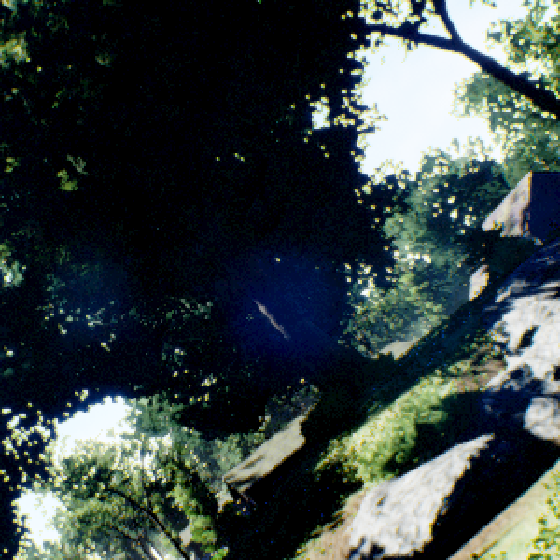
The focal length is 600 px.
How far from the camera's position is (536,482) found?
11423 mm

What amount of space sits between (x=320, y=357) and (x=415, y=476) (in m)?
13.2

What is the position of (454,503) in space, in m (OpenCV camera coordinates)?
(3.10, 4.14, 11.62)

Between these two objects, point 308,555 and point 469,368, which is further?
point 469,368

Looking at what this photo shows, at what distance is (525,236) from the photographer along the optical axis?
67285 mm

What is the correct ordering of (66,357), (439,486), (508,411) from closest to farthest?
1. (439,486)
2. (508,411)
3. (66,357)

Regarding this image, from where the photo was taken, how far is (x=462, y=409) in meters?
14.1

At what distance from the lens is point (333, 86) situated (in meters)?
32.2

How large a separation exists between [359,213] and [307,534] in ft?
107

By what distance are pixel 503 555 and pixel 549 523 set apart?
800 mm

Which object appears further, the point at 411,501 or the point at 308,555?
the point at 308,555

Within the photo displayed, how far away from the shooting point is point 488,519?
1136 centimetres

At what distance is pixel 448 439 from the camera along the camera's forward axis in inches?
547

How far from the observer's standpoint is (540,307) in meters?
15.5

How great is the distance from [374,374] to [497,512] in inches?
644

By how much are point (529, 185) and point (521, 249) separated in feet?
164

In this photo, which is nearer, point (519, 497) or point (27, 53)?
point (519, 497)

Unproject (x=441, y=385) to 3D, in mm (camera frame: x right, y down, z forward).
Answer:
(3885, 2686, 15857)

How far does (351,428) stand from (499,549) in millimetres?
9848

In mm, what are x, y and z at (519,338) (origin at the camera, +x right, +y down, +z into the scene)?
(5444, 1427, 15225)

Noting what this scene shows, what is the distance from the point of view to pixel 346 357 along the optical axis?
30528 millimetres

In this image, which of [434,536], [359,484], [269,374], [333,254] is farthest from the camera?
[333,254]

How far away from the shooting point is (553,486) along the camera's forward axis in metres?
10.3
